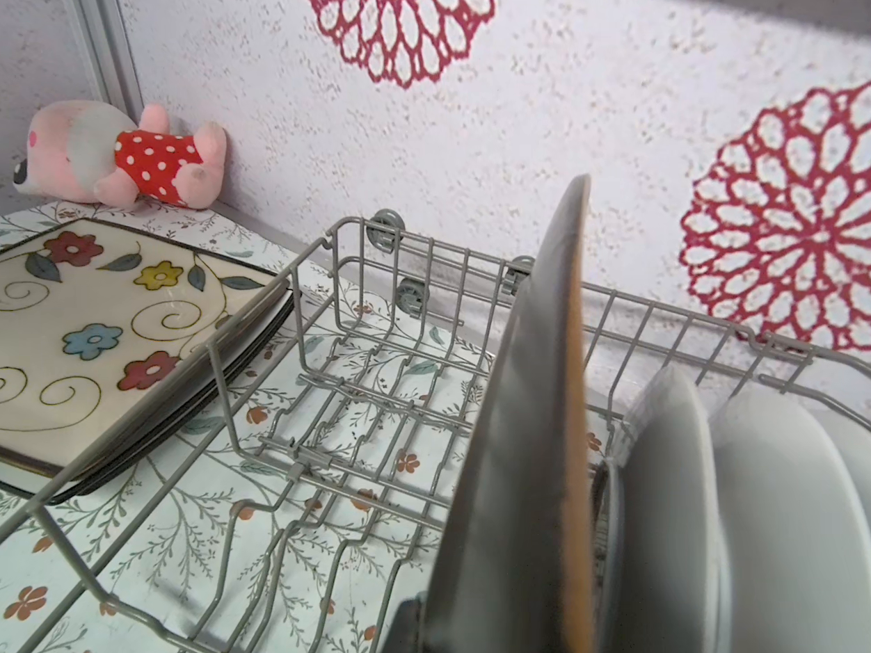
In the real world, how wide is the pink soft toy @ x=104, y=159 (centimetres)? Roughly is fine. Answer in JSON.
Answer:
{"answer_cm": 10}
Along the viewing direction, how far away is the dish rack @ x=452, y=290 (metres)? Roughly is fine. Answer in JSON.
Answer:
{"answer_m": 0.44}
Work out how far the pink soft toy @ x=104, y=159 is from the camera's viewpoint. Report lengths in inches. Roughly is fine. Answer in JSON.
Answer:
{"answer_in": 19}
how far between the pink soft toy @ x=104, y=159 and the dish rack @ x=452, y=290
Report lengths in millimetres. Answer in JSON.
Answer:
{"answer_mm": 389}
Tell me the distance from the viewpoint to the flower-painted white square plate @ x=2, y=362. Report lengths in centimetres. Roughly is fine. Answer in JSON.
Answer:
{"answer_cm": 30}
